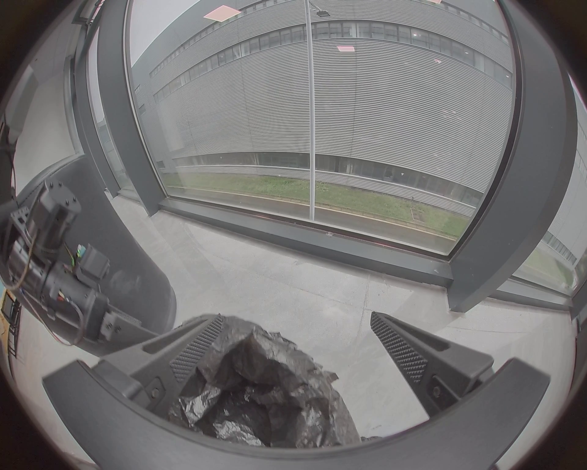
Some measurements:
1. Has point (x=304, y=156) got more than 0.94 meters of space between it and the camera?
No
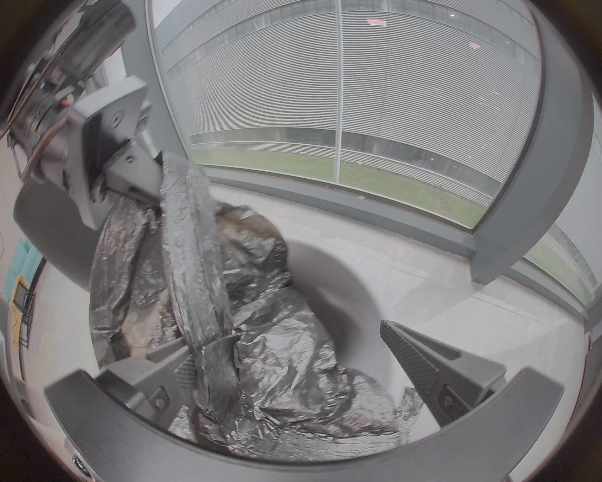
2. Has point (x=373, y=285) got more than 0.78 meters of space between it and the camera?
No
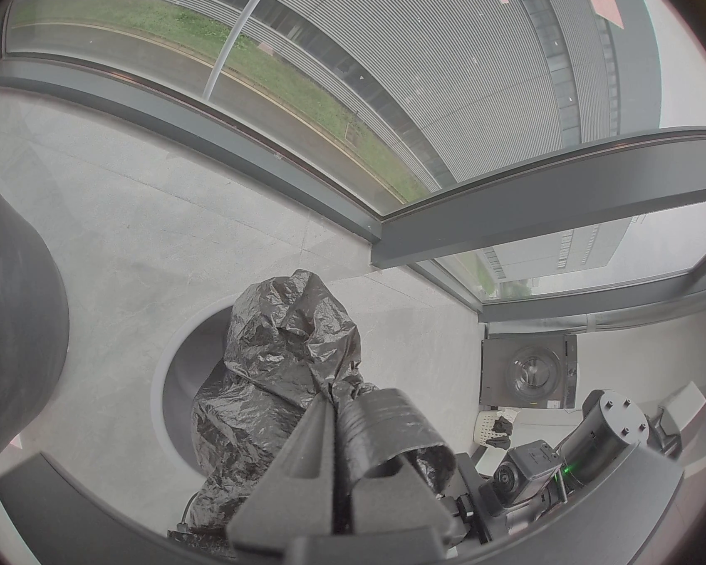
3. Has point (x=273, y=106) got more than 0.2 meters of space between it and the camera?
Yes
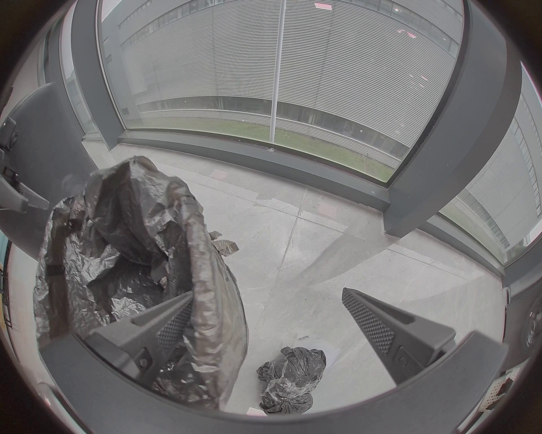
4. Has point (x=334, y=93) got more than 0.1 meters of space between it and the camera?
Yes
